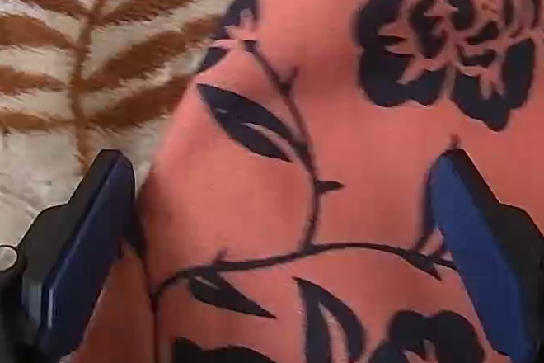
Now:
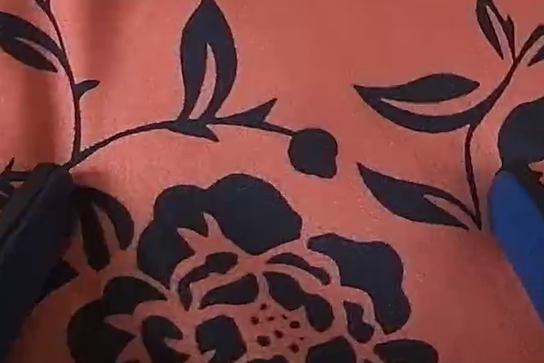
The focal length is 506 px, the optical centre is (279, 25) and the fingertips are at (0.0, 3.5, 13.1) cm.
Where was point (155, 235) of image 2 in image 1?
[382, 353]
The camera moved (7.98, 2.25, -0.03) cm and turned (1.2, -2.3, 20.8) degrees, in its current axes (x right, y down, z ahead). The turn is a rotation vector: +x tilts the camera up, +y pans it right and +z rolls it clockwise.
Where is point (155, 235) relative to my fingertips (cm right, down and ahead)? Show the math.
Match in image 1: (382, 353)
Lens distortion: too large to triangulate
Depth by eye ≈ 9.6 cm
Right of the camera ≈ -2.6 cm
Down from the camera ≈ 4.3 cm
Offset = (right, down, depth) - fingertips = (-2.6, 4.3, 9.6) - (0.0, 3.5, 13.1) = (-2.6, 0.8, -3.5) cm
Between the fingers? maybe
